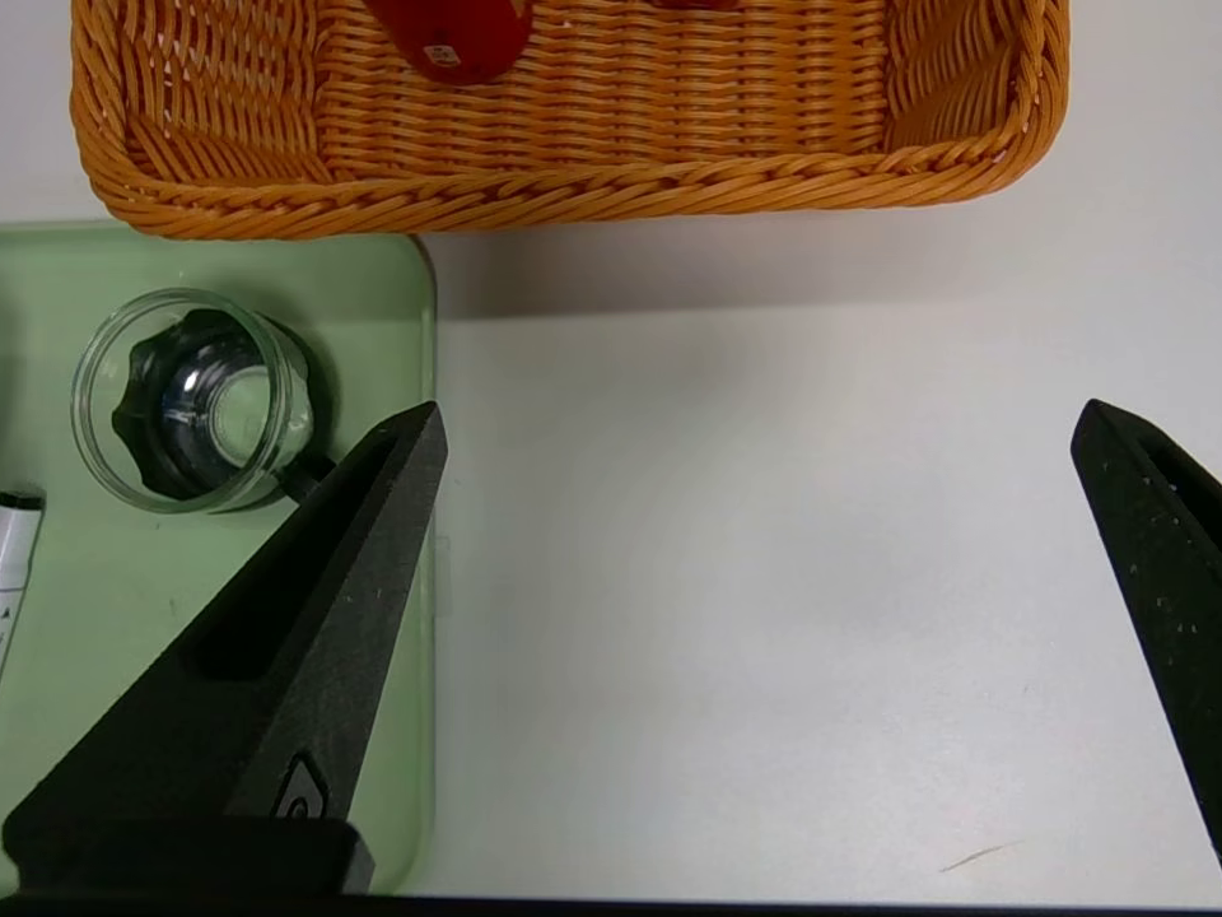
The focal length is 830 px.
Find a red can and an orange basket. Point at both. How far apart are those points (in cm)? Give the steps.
Red can: at (471, 59), depth ≈ 30.5 cm
Orange basket: at (267, 131), depth ≈ 30.7 cm
Offset across the image ≈ 8.1 cm
Depth offset = 30.7 − 30.5 = 0.2 cm
Straight-line distance = √(offset across the image² + depth offset²) = √(8.1² + 0.2²) = 8.1 cm
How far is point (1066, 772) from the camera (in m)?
0.300
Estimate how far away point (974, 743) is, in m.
0.303
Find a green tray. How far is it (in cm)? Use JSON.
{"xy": [133, 568], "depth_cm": 32.8}
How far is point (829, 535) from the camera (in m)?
0.316
